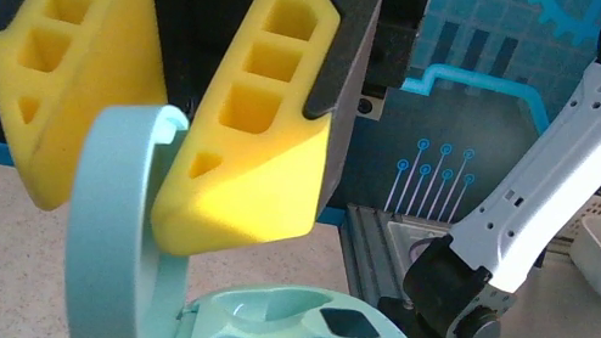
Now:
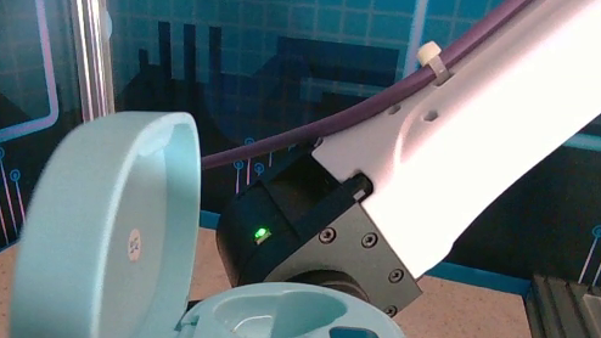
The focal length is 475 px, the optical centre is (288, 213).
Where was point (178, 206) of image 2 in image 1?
moved
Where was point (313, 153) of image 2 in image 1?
moved
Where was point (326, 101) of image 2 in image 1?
hidden
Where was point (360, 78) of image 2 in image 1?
out of view
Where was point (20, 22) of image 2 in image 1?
out of view
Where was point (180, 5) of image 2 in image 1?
out of view
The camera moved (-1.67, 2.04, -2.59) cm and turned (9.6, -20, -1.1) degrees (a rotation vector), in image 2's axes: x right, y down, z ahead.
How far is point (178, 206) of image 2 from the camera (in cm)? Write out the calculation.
Same point in image 1: it moved, so can't triangulate
Estimated depth ≈ 9.2 cm
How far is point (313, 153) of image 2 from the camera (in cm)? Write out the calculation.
Same point in image 1: it moved, so can't triangulate
Estimated depth ≈ 20.5 cm
